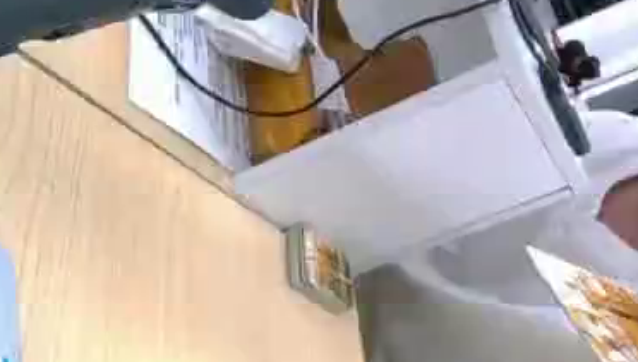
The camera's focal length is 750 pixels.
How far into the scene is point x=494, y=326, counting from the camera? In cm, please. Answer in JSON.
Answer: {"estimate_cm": 71.2}
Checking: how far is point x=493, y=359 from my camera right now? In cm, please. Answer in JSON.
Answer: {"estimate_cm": 71.1}
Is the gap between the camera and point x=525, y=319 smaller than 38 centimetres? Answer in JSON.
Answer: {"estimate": false}
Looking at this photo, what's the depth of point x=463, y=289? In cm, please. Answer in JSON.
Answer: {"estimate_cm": 74.0}
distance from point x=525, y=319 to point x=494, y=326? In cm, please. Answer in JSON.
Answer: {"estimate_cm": 3.1}
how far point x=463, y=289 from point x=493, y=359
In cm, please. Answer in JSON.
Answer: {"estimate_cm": 7.2}
